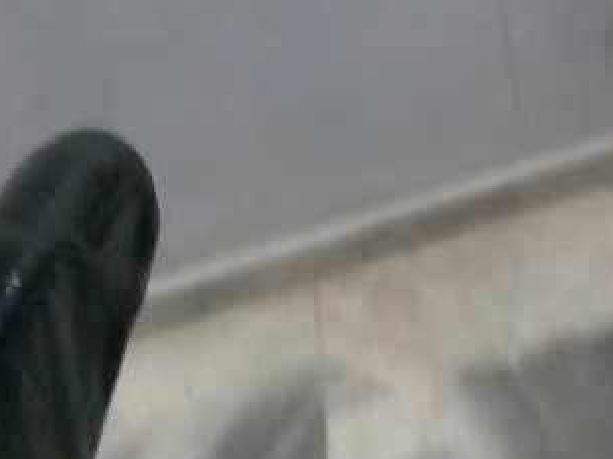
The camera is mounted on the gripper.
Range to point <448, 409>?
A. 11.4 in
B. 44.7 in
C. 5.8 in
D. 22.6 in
B. 44.7 in
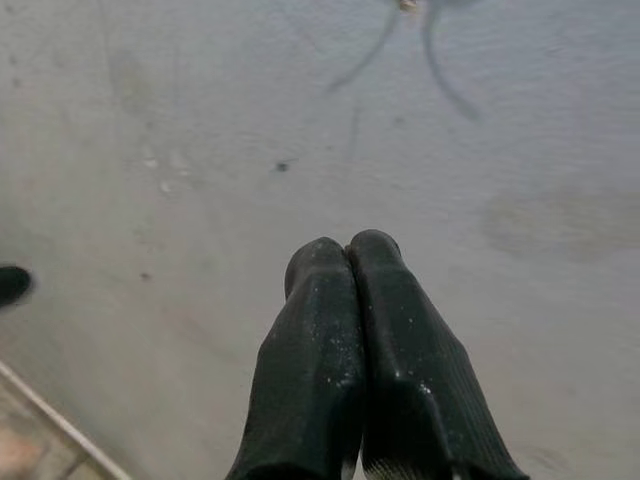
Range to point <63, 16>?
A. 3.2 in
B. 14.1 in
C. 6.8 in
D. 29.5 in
B. 14.1 in
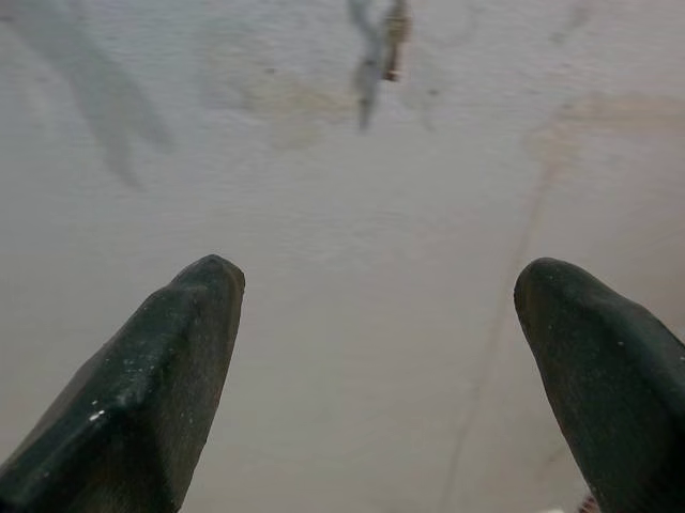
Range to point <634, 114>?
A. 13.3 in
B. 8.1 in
A. 13.3 in
